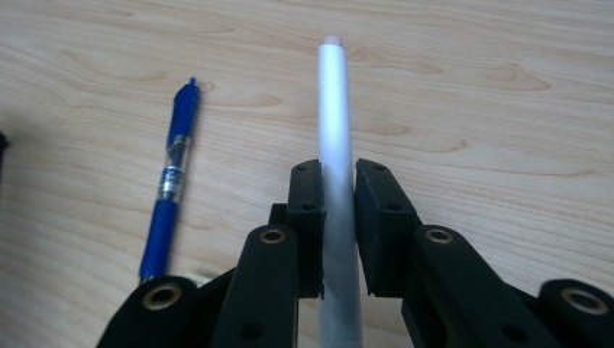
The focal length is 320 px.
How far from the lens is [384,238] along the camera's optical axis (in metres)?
0.08

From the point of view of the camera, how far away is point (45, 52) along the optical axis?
0.829 feet

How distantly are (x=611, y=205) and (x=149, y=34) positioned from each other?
32.8 cm

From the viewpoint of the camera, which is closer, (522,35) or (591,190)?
(591,190)

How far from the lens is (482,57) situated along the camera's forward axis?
220mm

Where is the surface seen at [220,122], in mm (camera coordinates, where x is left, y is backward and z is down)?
(55, -202, -34)

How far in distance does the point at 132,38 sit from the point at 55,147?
0.364 feet

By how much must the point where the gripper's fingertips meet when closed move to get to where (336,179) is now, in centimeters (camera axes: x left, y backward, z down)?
(-0.2, 0.5, -0.7)

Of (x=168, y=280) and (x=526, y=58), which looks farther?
(x=526, y=58)

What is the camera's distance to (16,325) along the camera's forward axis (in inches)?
5.69

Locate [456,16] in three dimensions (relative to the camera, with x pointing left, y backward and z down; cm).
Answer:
(-11.9, -24.6, -12.4)

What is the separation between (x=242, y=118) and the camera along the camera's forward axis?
7.99 inches

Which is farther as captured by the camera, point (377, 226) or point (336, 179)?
point (336, 179)

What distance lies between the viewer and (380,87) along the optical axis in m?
0.21

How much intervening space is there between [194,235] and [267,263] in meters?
0.11

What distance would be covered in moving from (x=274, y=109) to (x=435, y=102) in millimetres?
103

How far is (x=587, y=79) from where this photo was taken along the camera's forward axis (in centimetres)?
20.4

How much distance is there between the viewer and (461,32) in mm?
235

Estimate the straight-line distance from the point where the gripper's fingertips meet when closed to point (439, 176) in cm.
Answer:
8.9

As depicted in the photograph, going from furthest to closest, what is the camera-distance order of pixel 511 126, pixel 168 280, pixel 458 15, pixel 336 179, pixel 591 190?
pixel 458 15 > pixel 511 126 > pixel 591 190 > pixel 336 179 > pixel 168 280

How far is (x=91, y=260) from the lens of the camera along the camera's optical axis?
6.24 inches

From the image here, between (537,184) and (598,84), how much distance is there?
0.314ft

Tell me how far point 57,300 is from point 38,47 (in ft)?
0.73

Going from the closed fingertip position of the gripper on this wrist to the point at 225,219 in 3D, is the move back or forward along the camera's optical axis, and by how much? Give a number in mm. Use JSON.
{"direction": "forward", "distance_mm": 54}

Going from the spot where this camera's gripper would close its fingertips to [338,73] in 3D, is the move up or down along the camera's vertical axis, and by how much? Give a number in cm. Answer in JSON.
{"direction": "up", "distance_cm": 5.2}

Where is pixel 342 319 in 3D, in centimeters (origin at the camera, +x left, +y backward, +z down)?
(-1.0, -8.7, 4.0)

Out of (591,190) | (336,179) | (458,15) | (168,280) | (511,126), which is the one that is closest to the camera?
(168,280)
